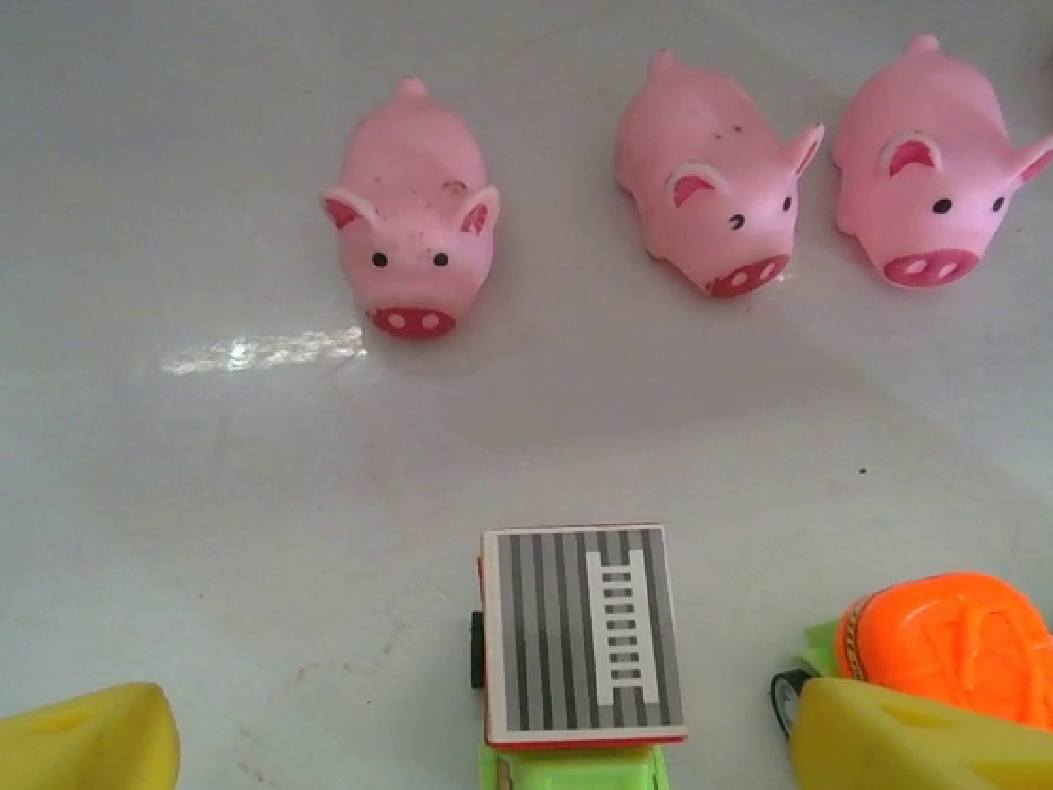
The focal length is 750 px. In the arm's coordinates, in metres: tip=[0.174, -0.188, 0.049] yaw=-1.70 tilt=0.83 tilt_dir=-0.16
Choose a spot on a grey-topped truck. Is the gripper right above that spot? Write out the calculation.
Grey-topped truck: pixel (581, 717)
Where the gripper would land: (481, 720)
Offset right in the image: about 0.013 m
Offset up in the image: about 0.001 m
Image right, in the arm's axes = (cos(yaw), sin(yaw)) = (cos(-1.70), sin(-1.70)) = (-0.129, -0.992)
Image up, in the arm's axes = (-sin(yaw), cos(yaw)) = (0.992, -0.129)
Move = offset right * image right + offset up * image up = 0.013 * (-0.129, -0.992) + 0.001 * (0.992, -0.129) = (-0.001, -0.013) m
Target = tip + move = (0.174, -0.188) + (-0.001, -0.013) = (0.173, -0.201) m
Length of the move = sqrt((-0.001)^2 + (-0.013)^2) = 0.013 m
Lined up (within 0.02 m)? 0.013 < 0.02, so yes
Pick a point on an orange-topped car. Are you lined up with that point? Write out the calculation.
Orange-topped car: pixel (951, 649)
Where the gripper would land: (481, 720)
Offset right in the image: about 0.063 m
Offset up in the image: about 0.008 m
Image right, in the arm's axes = (cos(yaw), sin(yaw)) = (cos(-1.70), sin(-1.70)) = (-0.129, -0.992)
Image up, in the arm's axes = (-sin(yaw), cos(yaw)) = (0.992, -0.129)
Move = offset right * image right + offset up * image up = 0.063 * (-0.129, -0.992) + 0.008 * (0.992, -0.129) = (0.000, -0.064) m
Target = tip + move = (0.174, -0.188) + (0.000, -0.064) = (0.174, -0.252) m
Length of the move = sqrt(0.000^2 + (-0.064)^2) = 0.064 m
Lined up (within 0.02 m)? 0.064 >= 0.02, so no
